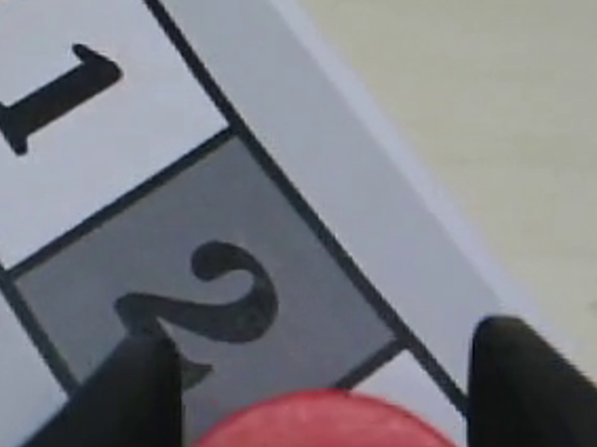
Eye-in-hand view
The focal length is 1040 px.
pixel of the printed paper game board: (x=34, y=100)
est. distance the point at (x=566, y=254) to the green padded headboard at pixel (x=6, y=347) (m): Not visible
